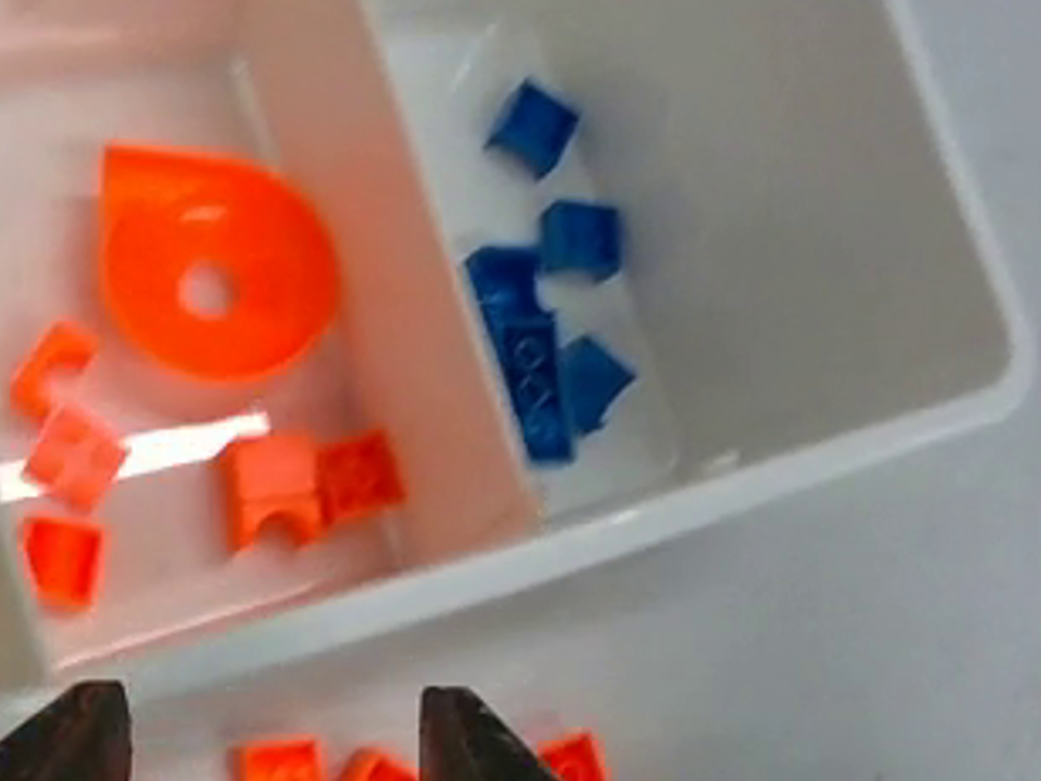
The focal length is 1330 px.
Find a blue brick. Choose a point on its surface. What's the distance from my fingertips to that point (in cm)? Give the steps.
Where the fingertips would meet: pixel (290, 714), depth ≈ 14.9 cm
Blue brick: pixel (525, 339), depth ≈ 28.2 cm
Ahead = object depth - fingertip depth = 28.2 - 14.9 = 13.3 cm
Right of the fingertips ≈ 4.5 cm
Down from the fingertips ≈ -6.5 cm
Distance = sqrt(ahead^2 + right^2 + down^2) = sqrt(13.3^2 + 4.5^2 + (-6.5)^2) = 15.5 cm
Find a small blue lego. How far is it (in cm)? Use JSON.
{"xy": [532, 130], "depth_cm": 30.7}
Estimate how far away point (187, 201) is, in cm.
26.2
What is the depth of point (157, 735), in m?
0.270
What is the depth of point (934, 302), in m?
0.241
